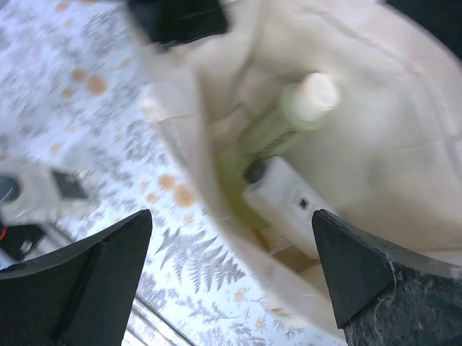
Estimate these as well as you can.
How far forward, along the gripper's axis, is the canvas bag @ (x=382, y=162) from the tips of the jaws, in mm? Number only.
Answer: 145
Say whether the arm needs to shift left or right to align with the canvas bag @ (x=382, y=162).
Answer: right
